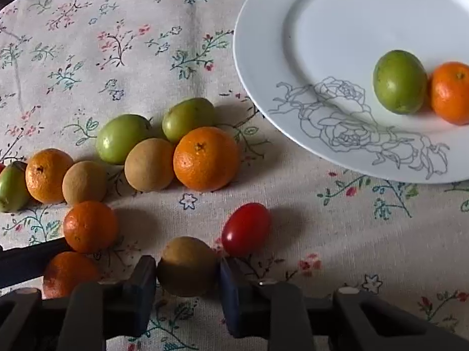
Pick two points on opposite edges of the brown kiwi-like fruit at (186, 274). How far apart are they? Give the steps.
Physical span ~ 2.4 cm
Edges: (181, 297), (196, 238)
Span in the image = sqrt((196 - 181)**2 + (297 - 238)**2) = 61 px
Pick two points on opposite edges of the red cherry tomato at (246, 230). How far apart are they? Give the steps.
Physical span ~ 2.1 cm
Edges: (226, 220), (266, 240)
Span in the image = sqrt((266 - 226)**2 + (240 - 220)**2) = 45 px
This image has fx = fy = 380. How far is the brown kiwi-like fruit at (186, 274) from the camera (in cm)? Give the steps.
Distance = focal length * physical span / span in the image = 380 * 2.4 / 61 = 15.0 cm
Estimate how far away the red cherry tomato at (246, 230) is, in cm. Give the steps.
Distance = focal length * physical span / span in the image = 380 * 2.1 / 45 = 17.7 cm
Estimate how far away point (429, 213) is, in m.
0.15
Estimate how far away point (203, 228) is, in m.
0.19
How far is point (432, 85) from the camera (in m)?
0.15
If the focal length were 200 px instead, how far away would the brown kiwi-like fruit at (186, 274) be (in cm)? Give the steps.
Distance = focal length * physical span / span in the image = 200 * 2.4 / 61 = 7.9 cm
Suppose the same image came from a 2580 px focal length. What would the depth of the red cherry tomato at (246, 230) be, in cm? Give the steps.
Distance = focal length * physical span / span in the image = 2580 * 2.1 / 45 = 120.4 cm
